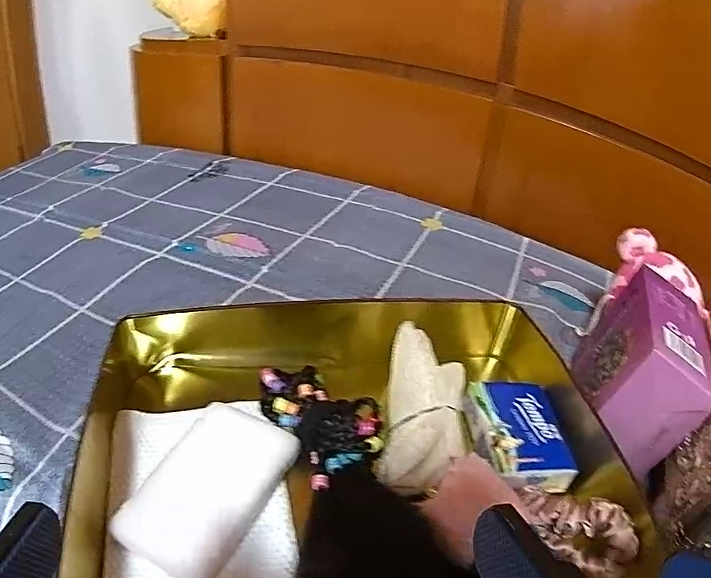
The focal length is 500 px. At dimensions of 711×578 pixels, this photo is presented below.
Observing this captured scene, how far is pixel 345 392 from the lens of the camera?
321 millimetres

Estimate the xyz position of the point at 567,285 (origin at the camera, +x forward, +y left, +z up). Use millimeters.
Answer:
(485, -222, 9)

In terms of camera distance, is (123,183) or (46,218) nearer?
(46,218)

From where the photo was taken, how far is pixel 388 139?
626 mm

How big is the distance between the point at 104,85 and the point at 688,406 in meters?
1.765

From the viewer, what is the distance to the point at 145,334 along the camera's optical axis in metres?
0.298

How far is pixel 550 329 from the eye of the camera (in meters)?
0.414

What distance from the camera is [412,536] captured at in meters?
0.201

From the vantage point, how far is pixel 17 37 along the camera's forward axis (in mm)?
1348

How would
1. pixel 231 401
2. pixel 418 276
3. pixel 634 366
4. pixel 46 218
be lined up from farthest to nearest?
pixel 46 218
pixel 418 276
pixel 231 401
pixel 634 366

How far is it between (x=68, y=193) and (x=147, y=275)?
270 mm

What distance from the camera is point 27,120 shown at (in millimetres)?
1537

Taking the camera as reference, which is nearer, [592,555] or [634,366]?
[592,555]

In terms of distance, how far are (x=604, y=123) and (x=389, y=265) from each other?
1.039 feet

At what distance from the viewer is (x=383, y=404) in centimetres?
31.3

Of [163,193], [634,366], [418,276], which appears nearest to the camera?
[634,366]

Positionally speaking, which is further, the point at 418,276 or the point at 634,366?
the point at 418,276

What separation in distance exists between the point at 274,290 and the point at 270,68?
1.278 feet

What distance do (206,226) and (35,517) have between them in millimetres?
452

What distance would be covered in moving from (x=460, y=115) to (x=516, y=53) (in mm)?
108

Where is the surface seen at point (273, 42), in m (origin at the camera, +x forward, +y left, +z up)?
(0.625, 0.098, 0.348)

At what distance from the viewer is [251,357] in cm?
32.8

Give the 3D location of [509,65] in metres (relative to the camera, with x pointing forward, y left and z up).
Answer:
(0.520, -0.187, 0.262)
